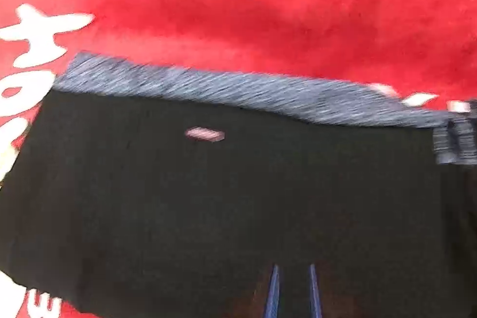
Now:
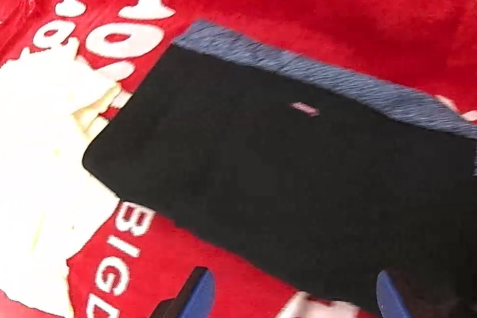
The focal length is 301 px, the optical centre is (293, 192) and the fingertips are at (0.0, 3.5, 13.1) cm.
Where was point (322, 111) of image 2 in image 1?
[228, 133]
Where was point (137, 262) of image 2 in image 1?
out of view
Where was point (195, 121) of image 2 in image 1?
[79, 176]
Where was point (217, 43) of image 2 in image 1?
[96, 75]
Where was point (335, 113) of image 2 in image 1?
[244, 131]
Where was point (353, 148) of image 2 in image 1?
[273, 170]
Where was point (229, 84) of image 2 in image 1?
[113, 122]
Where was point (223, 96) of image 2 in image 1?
[108, 138]
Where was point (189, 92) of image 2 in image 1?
[70, 141]
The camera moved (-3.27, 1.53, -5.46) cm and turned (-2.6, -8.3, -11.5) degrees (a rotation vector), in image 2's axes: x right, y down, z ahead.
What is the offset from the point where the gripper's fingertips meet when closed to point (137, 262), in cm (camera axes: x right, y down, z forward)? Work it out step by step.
Match in image 1: out of view, so can't triangulate
Depth ≈ 22.6 cm
Right of the camera ≈ -13.2 cm
Down from the camera ≈ 5.9 cm
From the fingertips = (right, down, depth) - fingertips = (-13.2, 5.9, 22.6) - (0.0, 3.5, 13.1) = (-13.2, 2.4, 9.5) cm
If I closed now, would that point be between the fingertips? no
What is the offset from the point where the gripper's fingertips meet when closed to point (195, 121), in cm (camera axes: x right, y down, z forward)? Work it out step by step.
Match in image 1: (79, 176)
Lens distortion: too large to triangulate
Depth ≈ 23.3 cm
Right of the camera ≈ -8.1 cm
Down from the camera ≈ -5.8 cm
From the fingertips = (right, down, depth) - fingertips = (-8.1, -5.8, 23.3) - (0.0, 3.5, 13.1) = (-8.1, -9.3, 10.2) cm
If I closed now, would that point be between the fingertips? no
